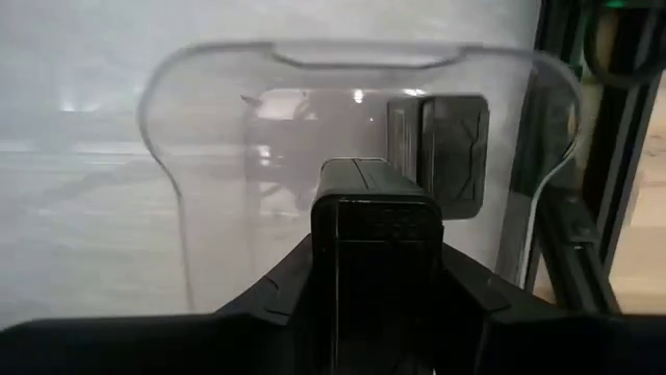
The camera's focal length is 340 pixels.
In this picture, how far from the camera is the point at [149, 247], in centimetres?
24.9cm from the camera.

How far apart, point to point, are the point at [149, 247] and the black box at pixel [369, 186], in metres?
About 0.227m apart.

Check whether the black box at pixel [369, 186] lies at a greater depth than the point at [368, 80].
No

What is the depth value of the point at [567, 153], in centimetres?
21.0cm.

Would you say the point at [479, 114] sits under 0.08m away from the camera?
No

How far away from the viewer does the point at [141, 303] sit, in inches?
I'd estimate 10.3in.

